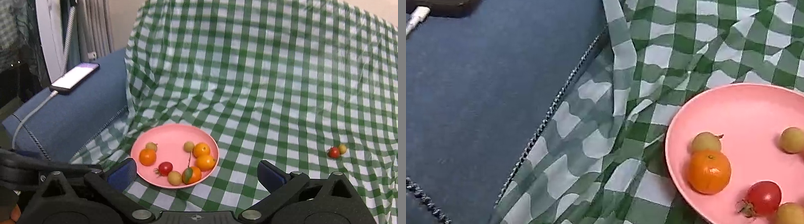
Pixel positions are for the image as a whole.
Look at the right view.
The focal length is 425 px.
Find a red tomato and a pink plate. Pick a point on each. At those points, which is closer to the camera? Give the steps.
Red tomato: pixel (763, 197), depth ≈ 35.1 cm
Pink plate: pixel (744, 118), depth ≈ 44.0 cm
Depths: 35.1 < 44.0
Closer: red tomato
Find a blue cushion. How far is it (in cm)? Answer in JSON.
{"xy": [442, 118], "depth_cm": 25.9}
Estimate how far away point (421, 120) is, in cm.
24.7
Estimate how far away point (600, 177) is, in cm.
37.4
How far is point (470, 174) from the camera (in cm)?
28.1
